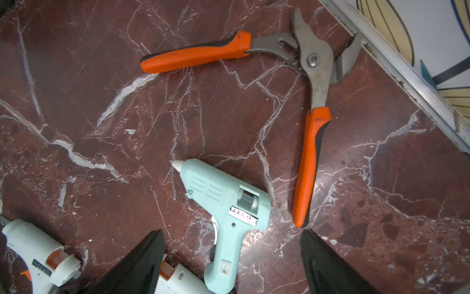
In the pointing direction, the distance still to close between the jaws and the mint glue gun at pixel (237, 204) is 6 cm.
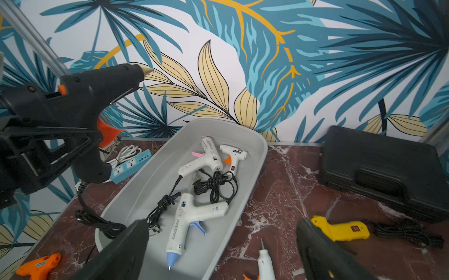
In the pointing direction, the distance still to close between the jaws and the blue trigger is 21 cm.
